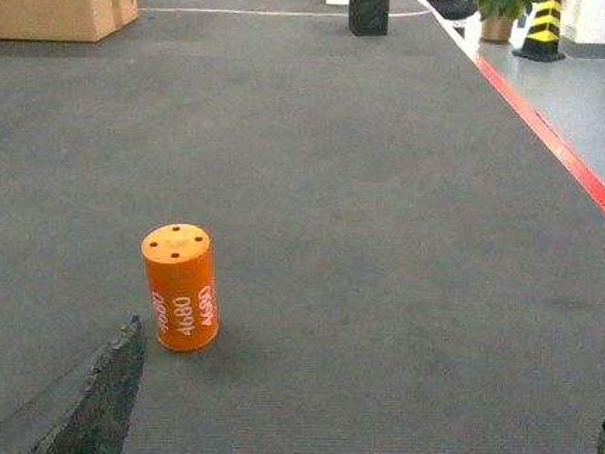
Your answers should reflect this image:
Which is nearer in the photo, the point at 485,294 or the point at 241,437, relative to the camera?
the point at 241,437

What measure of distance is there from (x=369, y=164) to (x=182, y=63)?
0.51 m

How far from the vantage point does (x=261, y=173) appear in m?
0.65

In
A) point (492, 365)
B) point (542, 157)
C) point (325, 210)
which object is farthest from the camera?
point (542, 157)

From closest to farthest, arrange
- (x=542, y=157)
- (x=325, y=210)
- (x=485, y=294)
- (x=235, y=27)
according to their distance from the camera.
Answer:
(x=485, y=294) < (x=325, y=210) < (x=542, y=157) < (x=235, y=27)

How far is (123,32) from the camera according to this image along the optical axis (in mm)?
1225

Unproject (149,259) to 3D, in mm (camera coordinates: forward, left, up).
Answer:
(359, 98, -21)

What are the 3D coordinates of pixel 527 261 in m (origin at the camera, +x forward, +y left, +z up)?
(0.509, -0.203, -0.031)

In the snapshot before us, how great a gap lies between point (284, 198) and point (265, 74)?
453 mm

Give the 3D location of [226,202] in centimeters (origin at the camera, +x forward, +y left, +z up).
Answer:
(59.1, 8.0, 2.5)

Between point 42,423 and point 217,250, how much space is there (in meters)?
0.44

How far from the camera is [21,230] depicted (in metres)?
0.54

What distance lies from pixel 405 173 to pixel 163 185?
0.28 meters

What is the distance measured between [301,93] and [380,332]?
0.57 meters

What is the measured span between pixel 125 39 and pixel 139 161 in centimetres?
62.0

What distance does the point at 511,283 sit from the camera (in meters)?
0.48

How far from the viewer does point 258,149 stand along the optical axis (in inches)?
28.06

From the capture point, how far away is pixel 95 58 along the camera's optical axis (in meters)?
1.05

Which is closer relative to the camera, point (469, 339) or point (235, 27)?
point (469, 339)

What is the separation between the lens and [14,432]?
7.4cm

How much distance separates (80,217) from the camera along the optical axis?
1.824 ft

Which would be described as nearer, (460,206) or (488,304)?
(488,304)

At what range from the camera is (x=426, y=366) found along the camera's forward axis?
393mm
